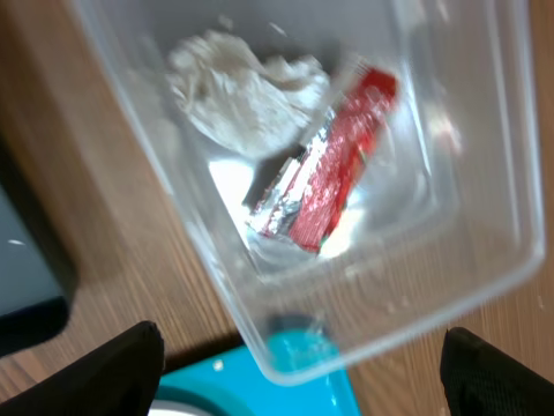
the spot at (218, 305) distance from viewpoint: 12.1 inches.
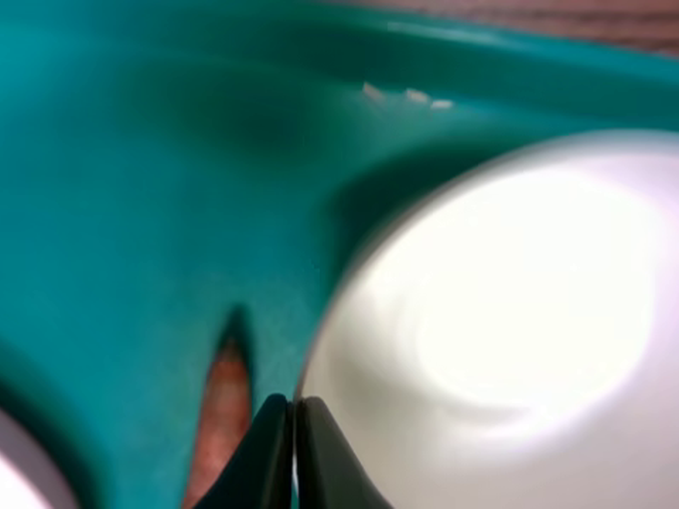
the spot at (443, 359) distance from viewpoint: 5.4 inches.
